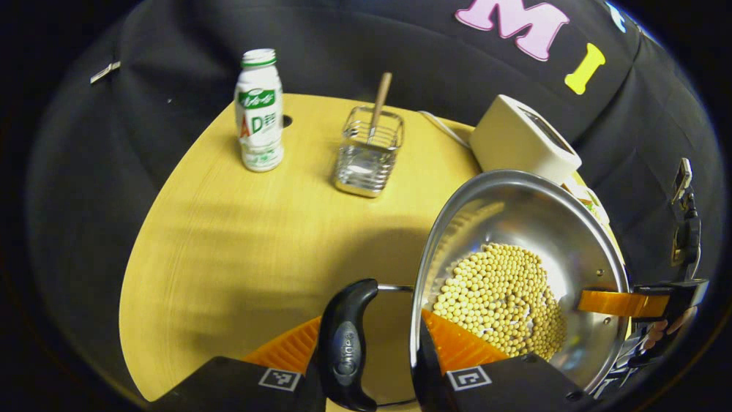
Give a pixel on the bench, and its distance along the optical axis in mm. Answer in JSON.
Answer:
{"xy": [235, 248], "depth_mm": 241}

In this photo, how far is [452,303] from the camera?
0.162 meters

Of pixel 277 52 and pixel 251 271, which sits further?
pixel 277 52

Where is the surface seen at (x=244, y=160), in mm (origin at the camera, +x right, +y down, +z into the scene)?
(-181, -76, 308)

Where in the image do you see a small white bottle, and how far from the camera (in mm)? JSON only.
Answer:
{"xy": [259, 121], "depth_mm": 252}

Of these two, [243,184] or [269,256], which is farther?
[243,184]

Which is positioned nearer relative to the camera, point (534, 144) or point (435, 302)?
point (435, 302)

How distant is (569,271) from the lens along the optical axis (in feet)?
0.613

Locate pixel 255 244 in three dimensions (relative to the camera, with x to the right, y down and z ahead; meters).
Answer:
(-0.131, 0.051, 0.251)

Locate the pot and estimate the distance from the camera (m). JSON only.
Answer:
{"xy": [529, 220], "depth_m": 0.201}

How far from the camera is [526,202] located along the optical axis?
0.189 m

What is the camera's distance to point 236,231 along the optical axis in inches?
10.01

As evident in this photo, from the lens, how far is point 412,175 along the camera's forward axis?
390 millimetres

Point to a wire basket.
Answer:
[369,154]

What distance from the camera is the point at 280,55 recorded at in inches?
16.46

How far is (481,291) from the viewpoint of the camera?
173 mm

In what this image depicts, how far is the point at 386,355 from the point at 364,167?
0.260 metres

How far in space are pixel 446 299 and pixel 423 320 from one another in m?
0.065

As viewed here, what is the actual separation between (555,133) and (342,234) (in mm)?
468

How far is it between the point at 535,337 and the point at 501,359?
0.148 metres

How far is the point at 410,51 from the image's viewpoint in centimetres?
43.9
